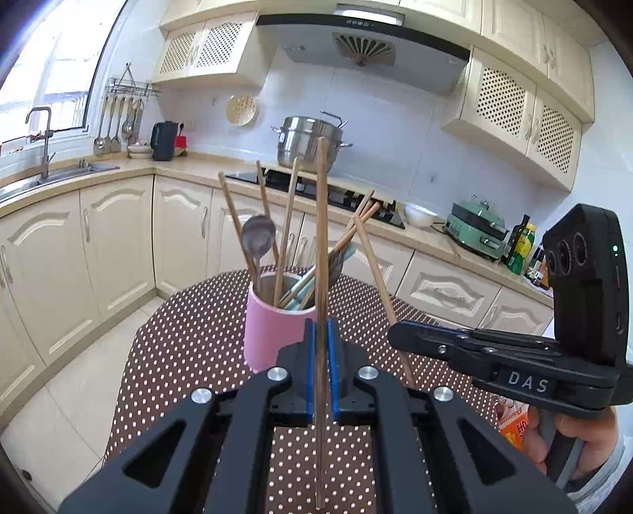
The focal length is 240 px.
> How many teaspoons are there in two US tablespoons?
Six teaspoons
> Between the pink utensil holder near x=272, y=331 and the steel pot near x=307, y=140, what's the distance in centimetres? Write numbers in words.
ninety-one centimetres
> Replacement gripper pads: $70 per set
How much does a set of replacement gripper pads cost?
A set of replacement gripper pads costs $70.
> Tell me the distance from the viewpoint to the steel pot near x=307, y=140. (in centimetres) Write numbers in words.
ninety-three centimetres
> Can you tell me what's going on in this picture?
A black gripper holds a wooden chopstick upright in front of a polka-dot-covered table with a container of utensils, in a kitchen with cream cabinets.
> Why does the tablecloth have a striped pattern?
The tablecloth isn't striped; it has white polka dots on brown.
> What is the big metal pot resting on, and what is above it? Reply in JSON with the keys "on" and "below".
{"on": "stove", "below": "range hood"}
